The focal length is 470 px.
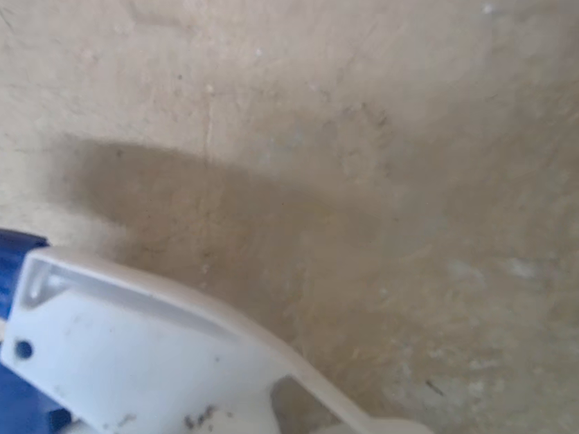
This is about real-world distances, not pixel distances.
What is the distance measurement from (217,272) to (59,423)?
0.04 m

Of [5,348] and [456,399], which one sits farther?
[456,399]

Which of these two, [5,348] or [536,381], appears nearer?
[5,348]

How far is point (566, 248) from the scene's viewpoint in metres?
0.11

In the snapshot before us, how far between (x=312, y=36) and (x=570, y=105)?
2.22 inches

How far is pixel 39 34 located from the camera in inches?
4.00

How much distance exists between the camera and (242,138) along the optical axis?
4.20 inches

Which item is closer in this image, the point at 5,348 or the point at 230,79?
the point at 5,348

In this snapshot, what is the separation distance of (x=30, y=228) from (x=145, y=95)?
42mm

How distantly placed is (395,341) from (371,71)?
0.189 ft

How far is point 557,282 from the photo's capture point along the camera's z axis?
11.3 centimetres

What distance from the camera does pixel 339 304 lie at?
112mm

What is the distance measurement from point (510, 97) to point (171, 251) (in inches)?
3.21

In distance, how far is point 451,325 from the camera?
0.11 meters

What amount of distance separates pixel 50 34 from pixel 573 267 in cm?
12.8

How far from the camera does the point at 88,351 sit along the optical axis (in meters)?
0.07

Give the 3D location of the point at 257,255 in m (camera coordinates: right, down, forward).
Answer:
(-0.008, 0.008, 0.110)

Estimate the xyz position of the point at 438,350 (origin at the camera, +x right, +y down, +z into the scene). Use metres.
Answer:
(0.033, 0.029, 0.114)

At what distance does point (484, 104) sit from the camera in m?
0.11

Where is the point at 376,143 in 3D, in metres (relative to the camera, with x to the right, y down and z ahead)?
(0.018, -0.015, 0.108)

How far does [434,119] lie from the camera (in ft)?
0.35
